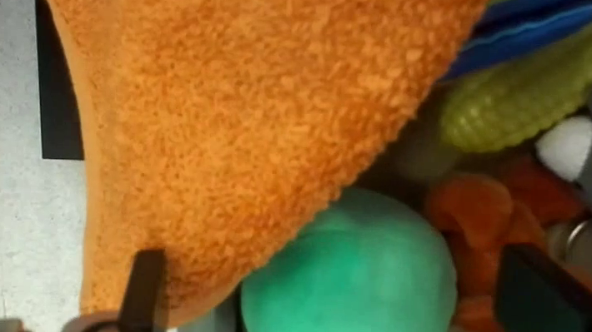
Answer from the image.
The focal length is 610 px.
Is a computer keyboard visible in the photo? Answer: No, none is visible.
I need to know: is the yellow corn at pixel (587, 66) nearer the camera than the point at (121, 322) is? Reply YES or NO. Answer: NO.
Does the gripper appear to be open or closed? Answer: The gripper appears to be open.
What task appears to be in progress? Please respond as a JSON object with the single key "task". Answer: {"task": "picking up or placing items in a pile of assorted objects"}
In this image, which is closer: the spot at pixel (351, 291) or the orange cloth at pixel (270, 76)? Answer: orange cloth
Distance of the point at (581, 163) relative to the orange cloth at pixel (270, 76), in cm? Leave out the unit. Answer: 11.2
